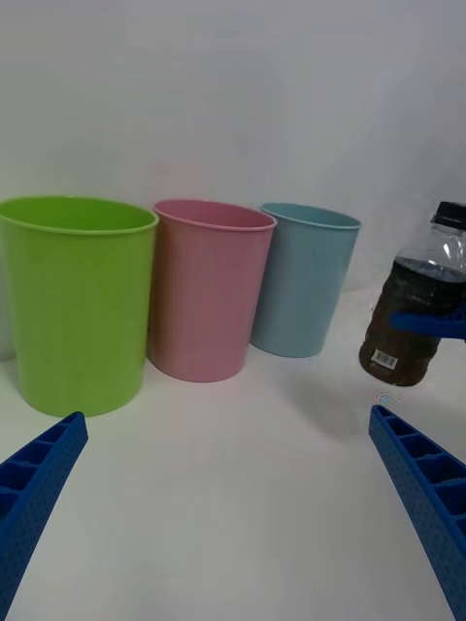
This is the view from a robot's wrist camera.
Which one is more in the foreground, point column 152, row 278 or the bottle at column 396, row 351? -> bottle at column 396, row 351
Which one is more in the foreground, point column 450, row 405 or point column 366, row 56? -> point column 450, row 405
Which one is more in the foreground, point column 111, row 267 or point column 249, row 6? -> point column 111, row 267
Which one is more in the foreground, point column 57, row 522 or point column 440, row 59? -> point column 57, row 522
How far is point column 57, row 522 located from the bottle at column 396, row 351 in millimeters? Leave out the unit. -> 328
how far is it point column 366, row 56 to point column 111, row 267
Give it in millimeters. Leave out the unit. -> 617
